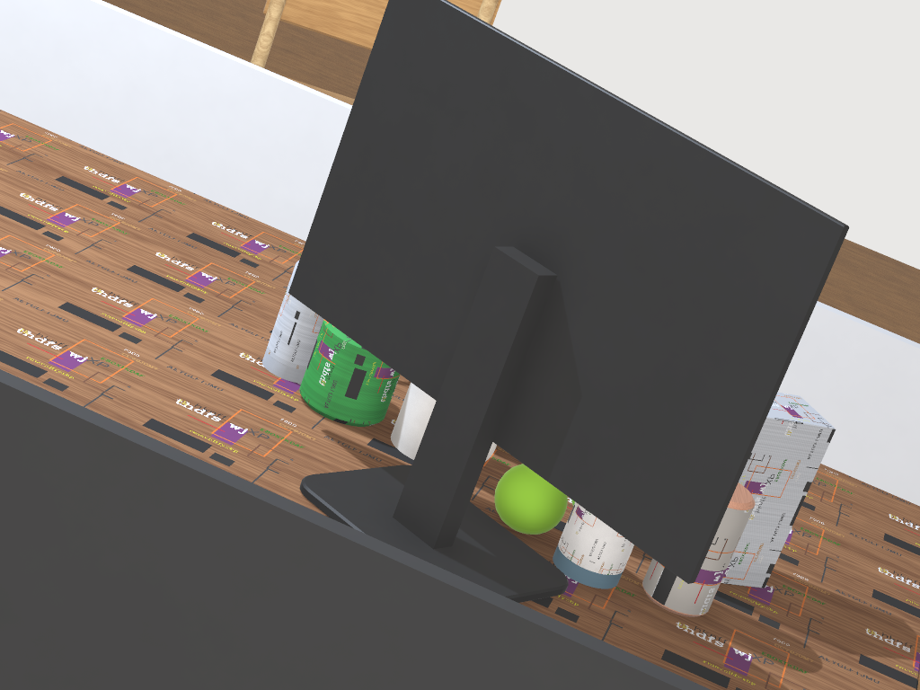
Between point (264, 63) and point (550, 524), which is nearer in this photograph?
point (550, 524)

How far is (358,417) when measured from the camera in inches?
81.89

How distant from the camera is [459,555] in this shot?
188.0 cm

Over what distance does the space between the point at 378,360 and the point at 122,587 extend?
512 mm

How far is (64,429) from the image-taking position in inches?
62.52

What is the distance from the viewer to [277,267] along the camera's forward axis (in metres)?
2.436

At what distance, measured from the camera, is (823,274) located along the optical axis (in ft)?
5.352

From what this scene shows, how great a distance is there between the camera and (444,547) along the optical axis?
1.885 meters

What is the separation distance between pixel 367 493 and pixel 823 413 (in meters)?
0.775

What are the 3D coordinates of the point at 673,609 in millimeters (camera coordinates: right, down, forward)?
(195, 242, 1943)

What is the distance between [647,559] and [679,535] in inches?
12.42

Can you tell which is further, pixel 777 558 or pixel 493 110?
pixel 777 558

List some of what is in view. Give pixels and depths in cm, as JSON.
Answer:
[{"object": "monitor", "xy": [551, 298], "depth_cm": 181.0}]

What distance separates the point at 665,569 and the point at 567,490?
7.29 inches

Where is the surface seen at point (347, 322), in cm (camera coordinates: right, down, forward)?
(-10.5, -2.0, 197.3)

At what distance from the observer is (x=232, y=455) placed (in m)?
1.931

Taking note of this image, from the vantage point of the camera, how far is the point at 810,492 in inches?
92.99

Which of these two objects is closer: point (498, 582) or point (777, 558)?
point (498, 582)
